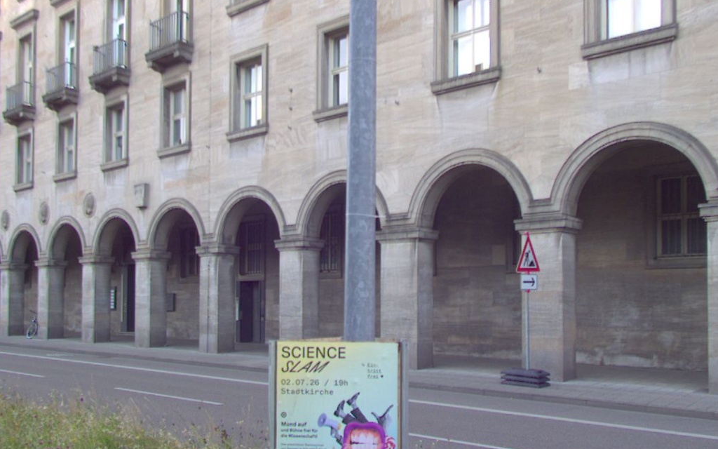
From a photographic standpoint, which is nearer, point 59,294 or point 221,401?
point 221,401

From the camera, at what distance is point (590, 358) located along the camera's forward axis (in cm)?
1747

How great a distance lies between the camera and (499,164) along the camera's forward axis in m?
15.6

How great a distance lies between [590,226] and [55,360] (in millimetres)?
15879

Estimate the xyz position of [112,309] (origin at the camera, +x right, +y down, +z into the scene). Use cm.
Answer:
(-1119, 374, 3095)

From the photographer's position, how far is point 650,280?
662 inches

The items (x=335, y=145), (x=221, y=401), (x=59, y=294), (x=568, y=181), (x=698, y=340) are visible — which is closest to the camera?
(x=221, y=401)

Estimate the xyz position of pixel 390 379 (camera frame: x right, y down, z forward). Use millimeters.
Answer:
(683, 3304, 15236)

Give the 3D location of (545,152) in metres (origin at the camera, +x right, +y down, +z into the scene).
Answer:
(3.88, -1.44, 15.10)

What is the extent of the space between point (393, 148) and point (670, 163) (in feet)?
21.1

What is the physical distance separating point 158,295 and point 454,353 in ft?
34.7

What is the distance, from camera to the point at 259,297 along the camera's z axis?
2611cm

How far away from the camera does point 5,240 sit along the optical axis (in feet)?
101

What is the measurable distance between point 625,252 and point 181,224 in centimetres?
1762

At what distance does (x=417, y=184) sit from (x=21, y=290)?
22.1 m

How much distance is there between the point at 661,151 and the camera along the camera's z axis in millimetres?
16980

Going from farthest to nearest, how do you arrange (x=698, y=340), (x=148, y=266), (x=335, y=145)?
(x=148, y=266) > (x=335, y=145) > (x=698, y=340)

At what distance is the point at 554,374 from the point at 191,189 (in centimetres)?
1319

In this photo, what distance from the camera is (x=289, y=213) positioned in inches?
774

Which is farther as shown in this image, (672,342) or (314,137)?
(314,137)

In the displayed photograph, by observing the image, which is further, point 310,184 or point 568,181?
point 310,184

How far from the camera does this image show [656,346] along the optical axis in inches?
653

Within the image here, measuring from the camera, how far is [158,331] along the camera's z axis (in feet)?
77.9
